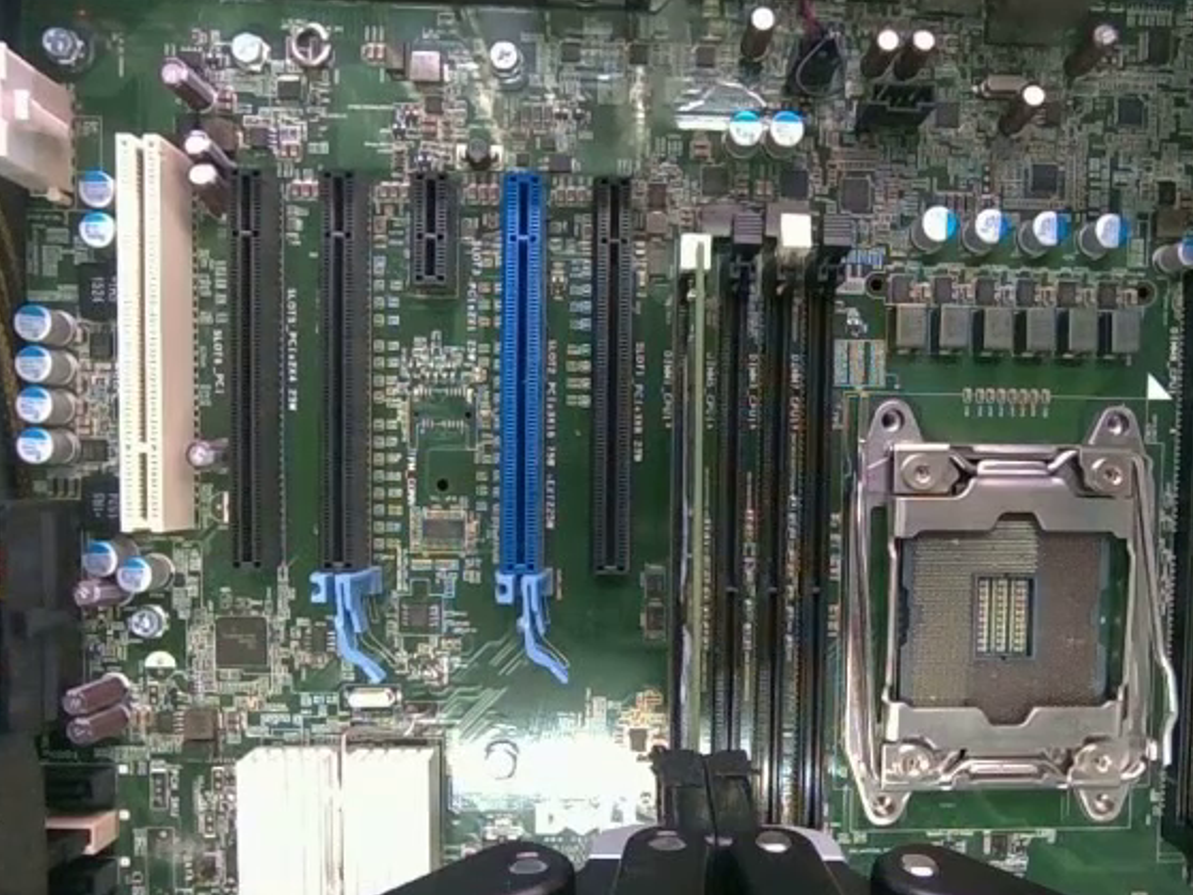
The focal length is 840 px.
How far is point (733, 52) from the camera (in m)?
0.198
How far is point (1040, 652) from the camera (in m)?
0.205
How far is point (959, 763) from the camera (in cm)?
20.4
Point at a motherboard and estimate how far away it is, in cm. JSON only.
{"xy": [530, 398], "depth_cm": 19.5}
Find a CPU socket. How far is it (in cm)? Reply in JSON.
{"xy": [1008, 665], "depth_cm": 20.5}
